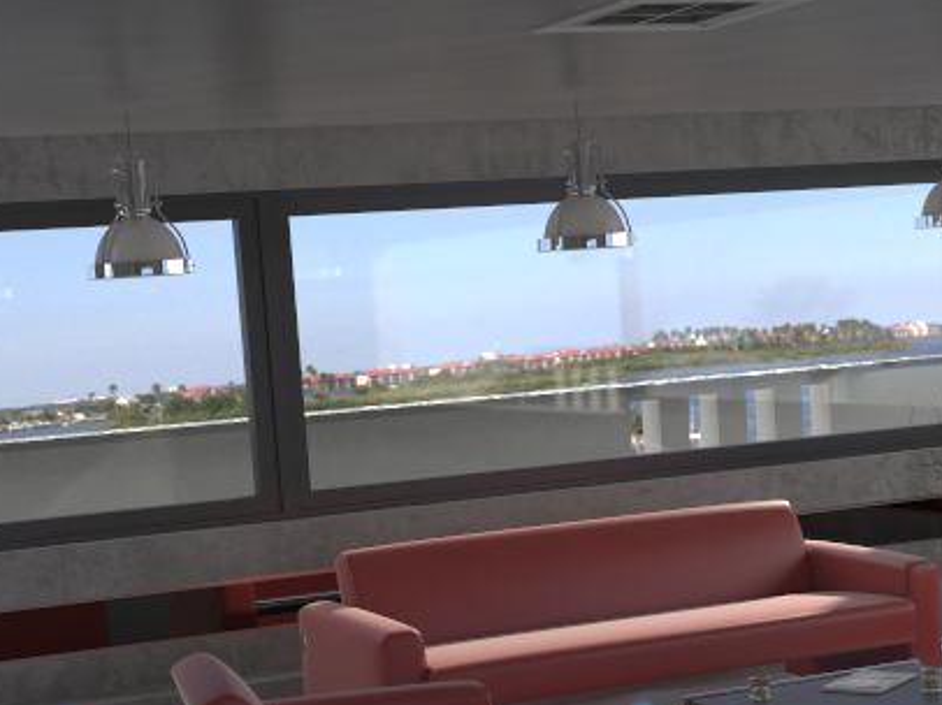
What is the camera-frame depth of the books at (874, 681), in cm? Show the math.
Edges: (825, 682), (913, 681)
Physical size across the view ~ 32.2 cm
Apparent size = sqrt((913 - 825)**2 + (682 - 681)**2) = 88 px
Focal length ~ 2060 px
Depth = focal length * physical size / apparent size = 2060 * 32.2 / 88 = 753.8 cm
